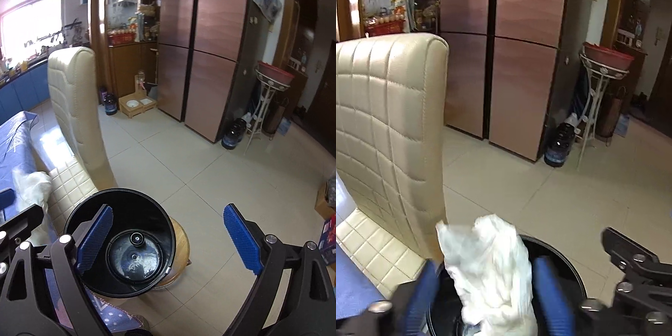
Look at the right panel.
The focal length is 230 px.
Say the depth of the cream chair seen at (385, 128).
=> 0.30 metres.
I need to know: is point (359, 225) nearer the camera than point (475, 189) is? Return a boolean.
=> True
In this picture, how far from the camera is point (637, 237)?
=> 1.20 metres.
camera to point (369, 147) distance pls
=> 0.36 metres.
